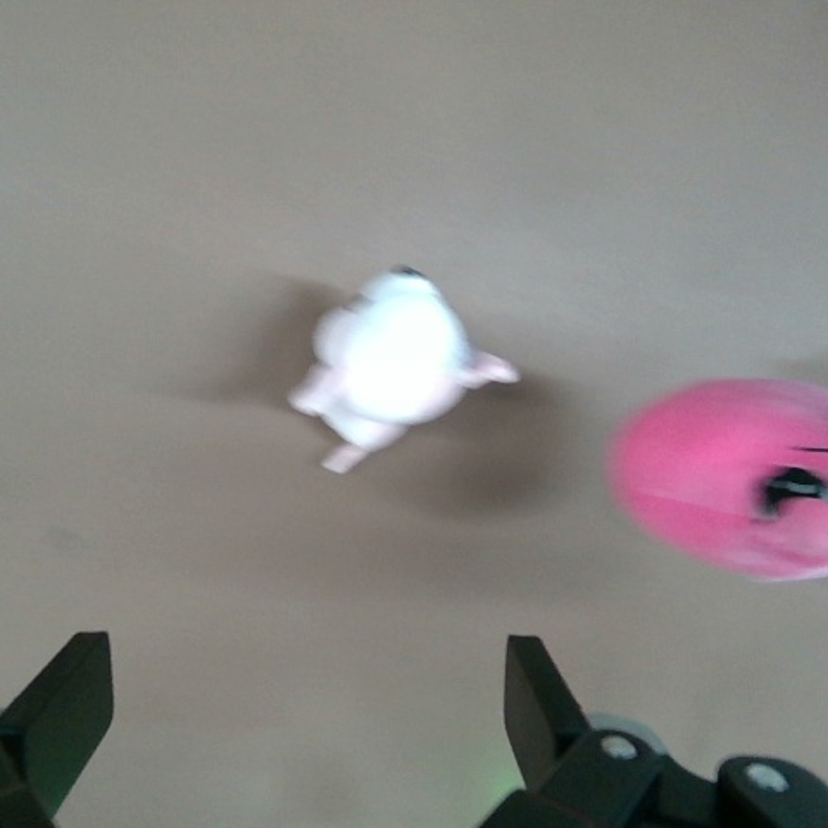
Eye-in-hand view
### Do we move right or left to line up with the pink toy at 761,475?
Right.

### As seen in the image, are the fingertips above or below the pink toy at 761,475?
Below.

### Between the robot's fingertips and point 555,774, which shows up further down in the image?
Point 555,774.

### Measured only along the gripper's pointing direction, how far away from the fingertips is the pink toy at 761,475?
Approx. 9.7 inches.

